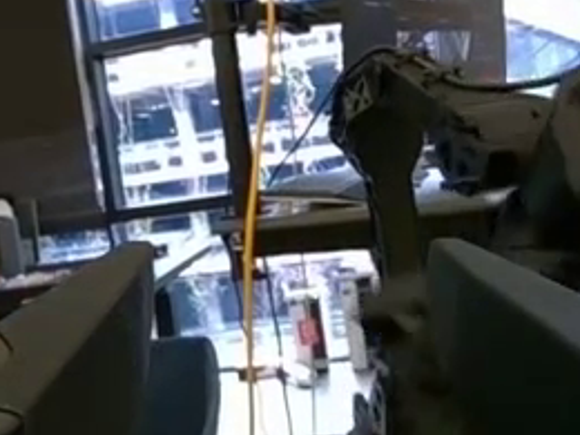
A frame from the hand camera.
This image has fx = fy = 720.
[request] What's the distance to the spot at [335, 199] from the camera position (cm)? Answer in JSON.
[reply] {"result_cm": 127.7}
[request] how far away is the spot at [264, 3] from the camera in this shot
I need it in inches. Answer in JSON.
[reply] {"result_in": 48.0}
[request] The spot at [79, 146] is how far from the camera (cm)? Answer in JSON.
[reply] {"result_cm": 305.1}
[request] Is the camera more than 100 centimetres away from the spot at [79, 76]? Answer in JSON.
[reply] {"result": true}
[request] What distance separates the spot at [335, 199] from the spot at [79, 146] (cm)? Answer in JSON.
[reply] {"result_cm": 205.3}
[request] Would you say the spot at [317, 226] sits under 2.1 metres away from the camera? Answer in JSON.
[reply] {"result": true}
